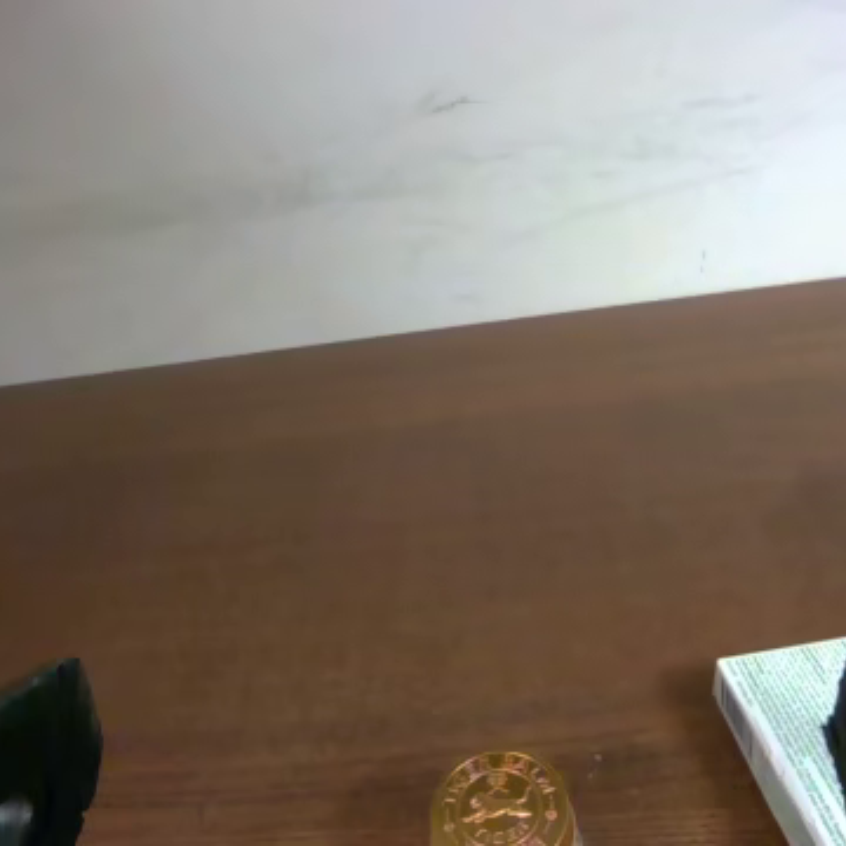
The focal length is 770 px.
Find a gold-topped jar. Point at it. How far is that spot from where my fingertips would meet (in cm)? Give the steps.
Where the fingertips would meet: at (466, 695), depth ≈ 9.5 cm
Gold-topped jar: at (504, 807), depth ≈ 20.5 cm
Ahead = object depth − fingertip depth = 20.5 − 9.5 = 11.0 cm
Right of the fingertips ≈ 0.9 cm
Down from the fingertips ≈ 6.9 cm
Straight-line distance = √(ahead² + right² + down²) = √(11.0² + 0.9² + 6.9²) = 13.0 cm
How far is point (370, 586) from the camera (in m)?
0.37
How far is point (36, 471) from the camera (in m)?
0.52
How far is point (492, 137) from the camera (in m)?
0.55
